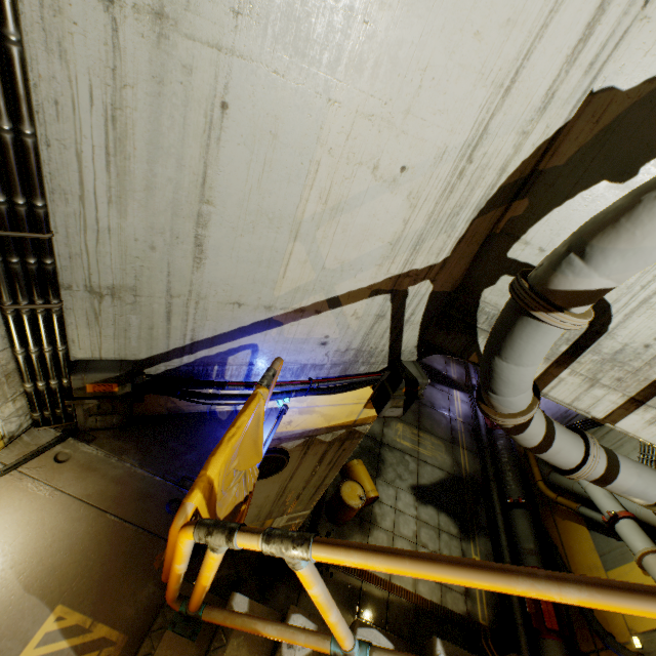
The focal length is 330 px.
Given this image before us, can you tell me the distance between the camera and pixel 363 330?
381 centimetres

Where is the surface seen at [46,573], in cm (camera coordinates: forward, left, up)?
(237, 203, -177)

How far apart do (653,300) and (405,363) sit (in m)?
2.67

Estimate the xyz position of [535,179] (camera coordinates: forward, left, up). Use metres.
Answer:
(3.12, -1.98, 1.41)

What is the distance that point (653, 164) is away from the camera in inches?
113

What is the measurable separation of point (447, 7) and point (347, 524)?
1062cm

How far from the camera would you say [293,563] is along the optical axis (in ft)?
4.35

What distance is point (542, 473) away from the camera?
1129 centimetres

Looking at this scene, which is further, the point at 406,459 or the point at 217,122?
the point at 406,459

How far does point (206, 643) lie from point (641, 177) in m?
5.05

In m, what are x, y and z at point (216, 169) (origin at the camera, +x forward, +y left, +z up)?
(2.21, 0.75, 1.06)

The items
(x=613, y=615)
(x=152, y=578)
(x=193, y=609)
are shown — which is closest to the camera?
(x=193, y=609)

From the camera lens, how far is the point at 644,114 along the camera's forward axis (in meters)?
2.71

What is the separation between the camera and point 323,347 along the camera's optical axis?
12.4 ft

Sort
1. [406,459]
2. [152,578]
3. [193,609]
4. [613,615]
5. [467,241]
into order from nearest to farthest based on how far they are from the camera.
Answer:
[193,609], [152,578], [467,241], [613,615], [406,459]

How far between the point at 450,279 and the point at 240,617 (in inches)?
136

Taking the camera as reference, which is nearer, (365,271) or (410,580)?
(365,271)

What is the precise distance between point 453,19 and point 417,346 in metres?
3.23

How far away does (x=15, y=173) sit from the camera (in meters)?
1.83

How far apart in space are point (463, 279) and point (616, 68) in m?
2.04

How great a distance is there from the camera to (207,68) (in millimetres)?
1851

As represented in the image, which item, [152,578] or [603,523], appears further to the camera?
[603,523]

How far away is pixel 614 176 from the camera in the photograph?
2967 millimetres
